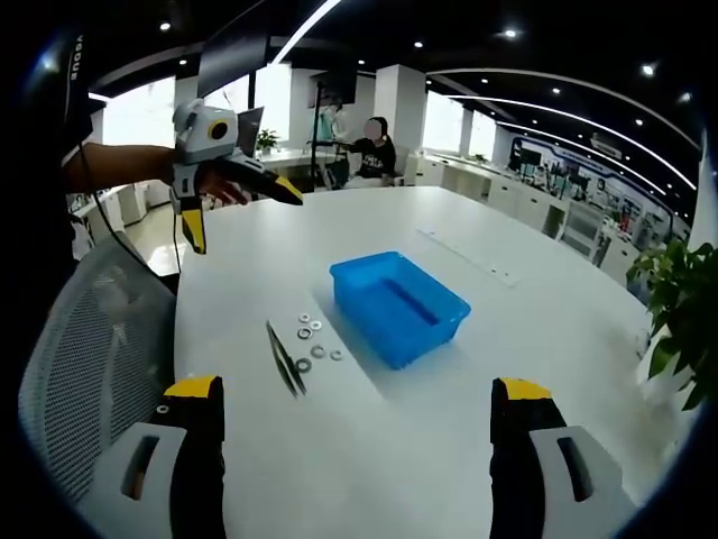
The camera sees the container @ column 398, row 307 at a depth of 34.8 cm.
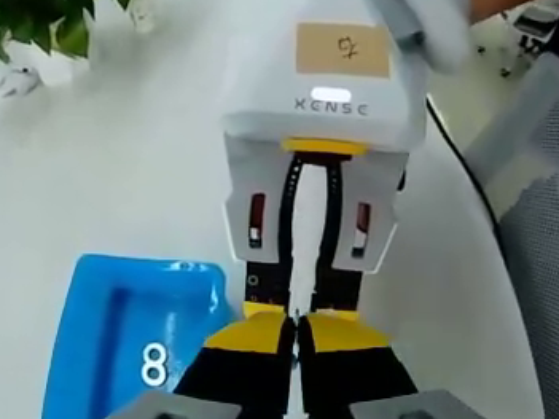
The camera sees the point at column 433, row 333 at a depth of 23.5 cm.
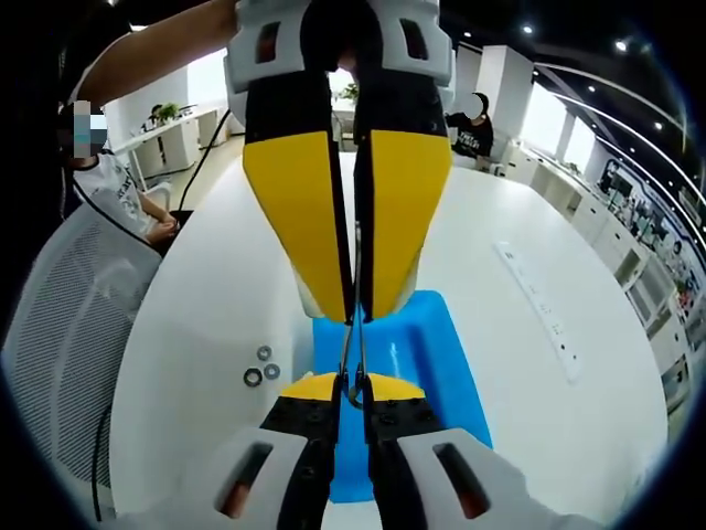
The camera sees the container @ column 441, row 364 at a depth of 19.4 cm.
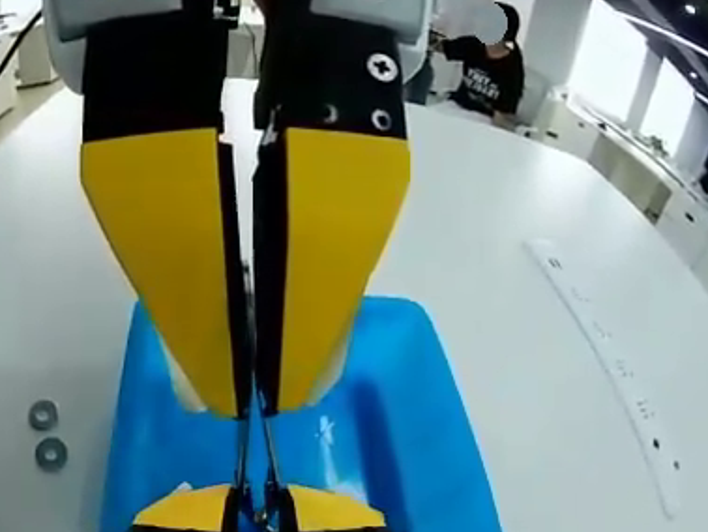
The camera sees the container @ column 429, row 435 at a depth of 14.7 cm.
